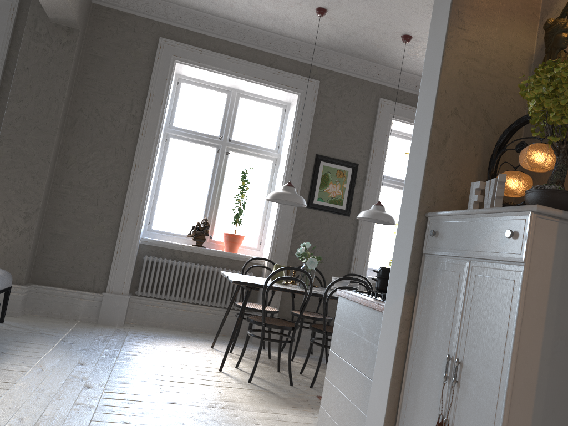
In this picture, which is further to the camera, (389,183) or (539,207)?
(389,183)

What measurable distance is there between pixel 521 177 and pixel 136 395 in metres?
2.51

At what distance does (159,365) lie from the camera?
3748mm

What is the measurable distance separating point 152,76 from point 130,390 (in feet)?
10.6

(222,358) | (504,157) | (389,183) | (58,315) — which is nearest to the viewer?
(504,157)

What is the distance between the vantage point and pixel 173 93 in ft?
18.0

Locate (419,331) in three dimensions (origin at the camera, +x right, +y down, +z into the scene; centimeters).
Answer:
(46, 48, 198)

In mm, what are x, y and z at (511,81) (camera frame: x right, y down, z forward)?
(942, -601, 2241)

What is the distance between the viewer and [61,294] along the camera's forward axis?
4.76 m

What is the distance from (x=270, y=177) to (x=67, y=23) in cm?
256

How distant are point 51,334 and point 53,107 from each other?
6.88 feet

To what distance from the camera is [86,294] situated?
481 cm

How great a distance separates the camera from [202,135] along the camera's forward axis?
5588 mm

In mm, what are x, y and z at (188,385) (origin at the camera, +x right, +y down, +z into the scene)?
(-805, 1192, 3401)

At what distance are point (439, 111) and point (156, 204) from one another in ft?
13.1

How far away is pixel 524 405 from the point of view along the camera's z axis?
145 cm

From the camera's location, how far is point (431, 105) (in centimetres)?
216

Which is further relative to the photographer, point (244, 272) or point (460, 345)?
point (244, 272)

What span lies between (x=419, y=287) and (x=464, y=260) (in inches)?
12.5

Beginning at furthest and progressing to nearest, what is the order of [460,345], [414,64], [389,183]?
1. [389,183]
2. [414,64]
3. [460,345]

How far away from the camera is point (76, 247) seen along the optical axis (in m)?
4.84

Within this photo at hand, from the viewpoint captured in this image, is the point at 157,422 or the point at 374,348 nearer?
the point at 374,348

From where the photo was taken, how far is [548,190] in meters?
1.59
